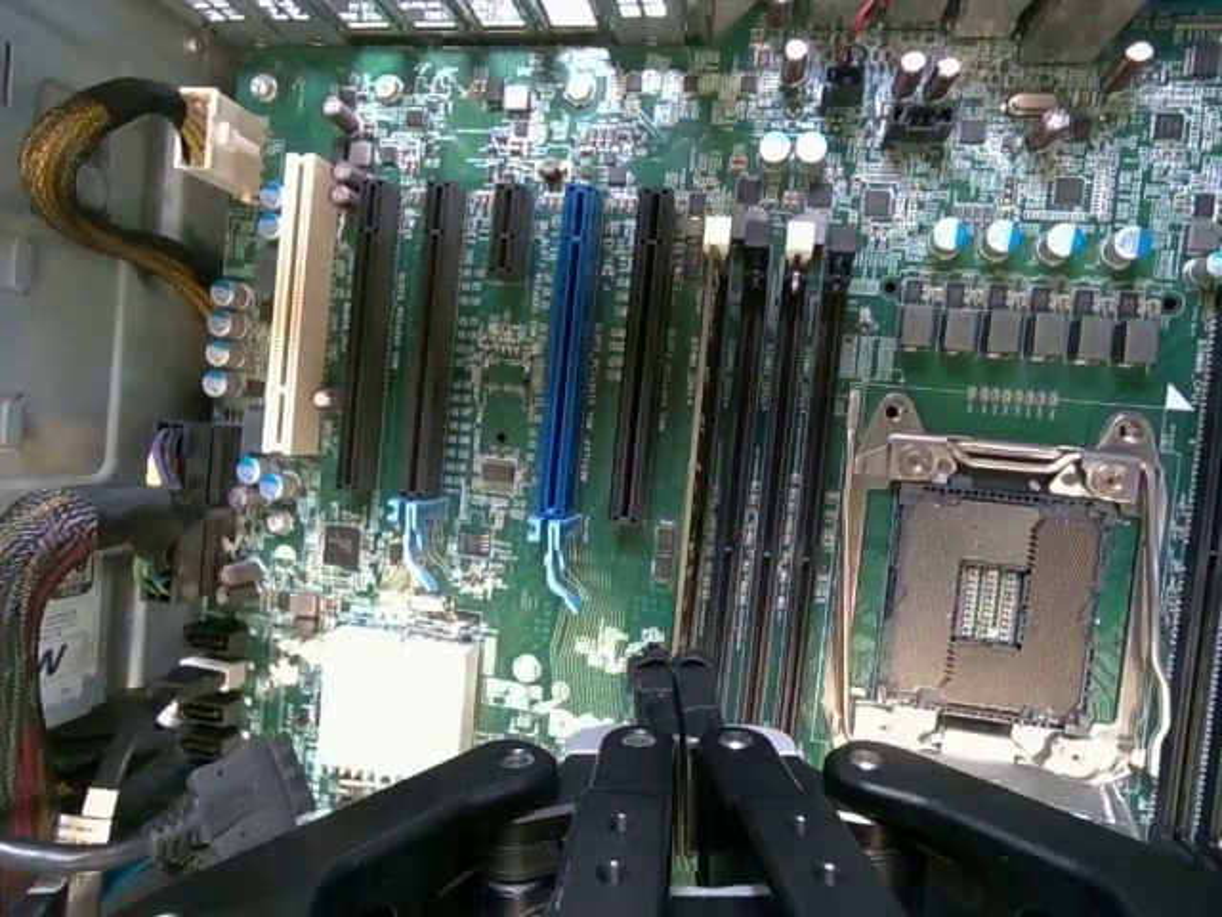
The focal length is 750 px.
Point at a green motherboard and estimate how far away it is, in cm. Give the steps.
Location: (965, 612)
Edge pixels: (316, 400), (1198, 426)
Size in the image = √((1198 − 316)² + (426 − 400)²) = 882 px
Real size ≈ 23.2 cm
Depth = focal length × real size ÷ size in the image = 750 × 23.2 ÷ 882 = 19.7 cm
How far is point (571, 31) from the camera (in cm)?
20.7
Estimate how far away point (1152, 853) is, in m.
0.08
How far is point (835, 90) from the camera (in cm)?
18.9
